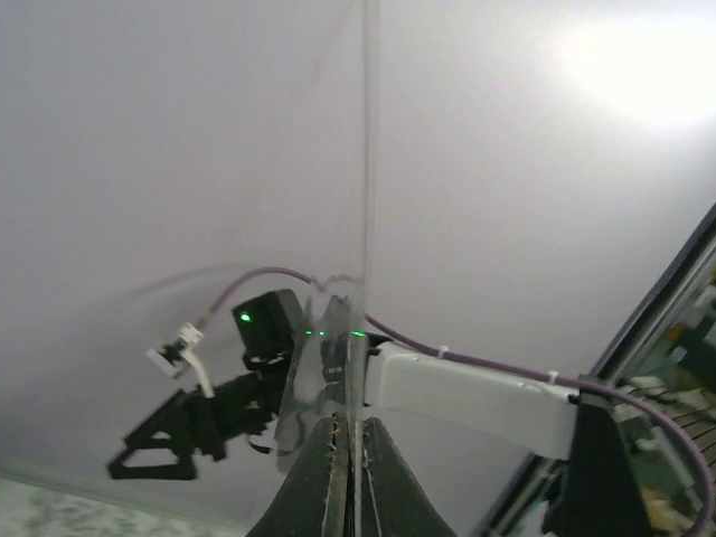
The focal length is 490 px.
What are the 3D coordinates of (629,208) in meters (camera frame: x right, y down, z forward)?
(0.360, -0.079, 0.653)

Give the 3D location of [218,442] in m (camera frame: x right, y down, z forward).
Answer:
(-0.132, 0.165, 0.453)

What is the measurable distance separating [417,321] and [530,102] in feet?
1.003

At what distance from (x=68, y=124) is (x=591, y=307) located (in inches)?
27.60

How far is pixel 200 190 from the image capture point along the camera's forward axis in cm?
54.8

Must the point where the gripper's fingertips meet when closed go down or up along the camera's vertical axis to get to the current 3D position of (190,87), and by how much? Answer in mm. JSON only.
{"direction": "up", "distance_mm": 227}

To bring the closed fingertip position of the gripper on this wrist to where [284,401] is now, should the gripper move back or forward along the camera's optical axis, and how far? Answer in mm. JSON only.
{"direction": "forward", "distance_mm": 373}

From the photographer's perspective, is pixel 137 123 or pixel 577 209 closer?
pixel 137 123

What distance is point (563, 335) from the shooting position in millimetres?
709

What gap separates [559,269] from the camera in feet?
2.192

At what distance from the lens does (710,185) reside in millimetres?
665

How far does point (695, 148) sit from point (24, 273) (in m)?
0.845

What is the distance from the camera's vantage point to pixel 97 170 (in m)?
0.518

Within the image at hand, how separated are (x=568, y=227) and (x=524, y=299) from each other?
11.2 centimetres

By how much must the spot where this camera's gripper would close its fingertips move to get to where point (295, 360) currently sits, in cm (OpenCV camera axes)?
(-6.0, 5.7, 38.4)

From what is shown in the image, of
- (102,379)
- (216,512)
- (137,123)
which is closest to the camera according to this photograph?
(137,123)

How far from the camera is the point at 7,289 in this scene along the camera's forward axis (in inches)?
21.32

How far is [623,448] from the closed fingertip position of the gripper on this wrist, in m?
0.341

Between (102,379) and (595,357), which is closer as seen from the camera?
(102,379)

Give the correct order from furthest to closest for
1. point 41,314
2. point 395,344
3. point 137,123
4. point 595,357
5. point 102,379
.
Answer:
point 595,357 → point 102,379 → point 41,314 → point 137,123 → point 395,344

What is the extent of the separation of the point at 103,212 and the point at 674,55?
695mm

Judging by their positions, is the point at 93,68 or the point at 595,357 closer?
the point at 93,68

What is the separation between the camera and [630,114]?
1.983ft

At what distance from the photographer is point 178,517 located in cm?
63.6

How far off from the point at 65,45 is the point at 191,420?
391 mm

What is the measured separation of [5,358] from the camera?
567 mm

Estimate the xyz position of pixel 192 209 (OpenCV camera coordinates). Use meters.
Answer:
(-0.192, -0.068, 0.554)
